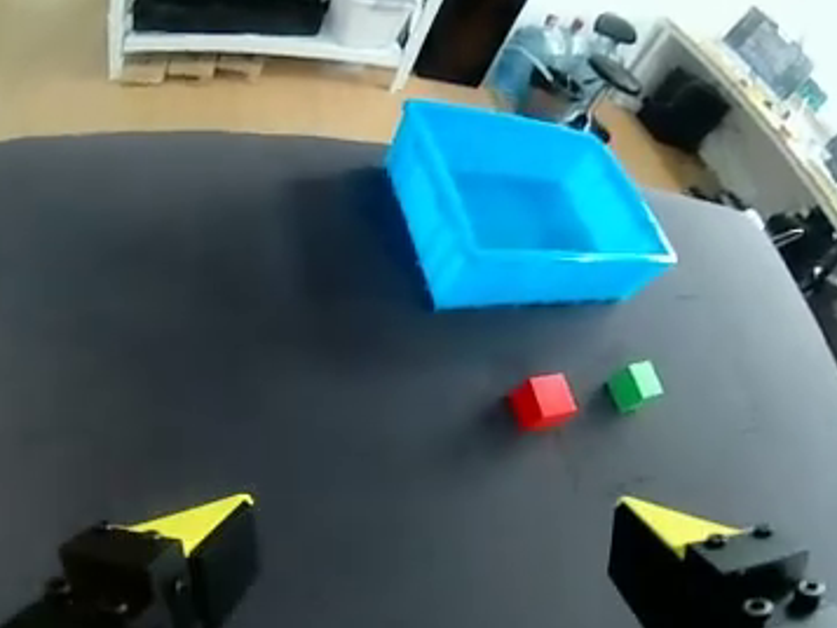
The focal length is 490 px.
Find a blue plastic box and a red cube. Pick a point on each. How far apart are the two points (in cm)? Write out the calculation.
Blue plastic box: pixel (521, 209), depth ≈ 46.2 cm
Red cube: pixel (542, 401), depth ≈ 31.8 cm
Difference across the image ≈ 16.3 cm
Depth difference = 46.2 - 31.8 = 14.4 cm
Distance = √(difference across the image² + depth difference²) = √(16.3² + 14.4²) = 21.7 cm
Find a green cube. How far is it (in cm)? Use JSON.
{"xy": [636, 383], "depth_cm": 36.4}
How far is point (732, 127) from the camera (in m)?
2.520
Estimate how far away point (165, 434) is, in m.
0.235
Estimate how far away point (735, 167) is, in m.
2.560
